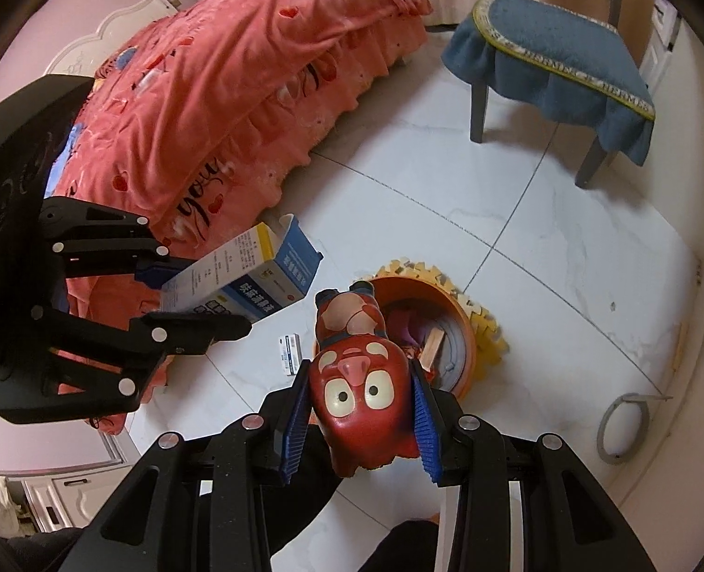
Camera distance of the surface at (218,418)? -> Around 30 inches.
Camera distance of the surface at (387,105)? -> Around 32 inches.
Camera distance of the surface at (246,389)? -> Around 30 inches.
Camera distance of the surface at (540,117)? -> Around 25 inches.
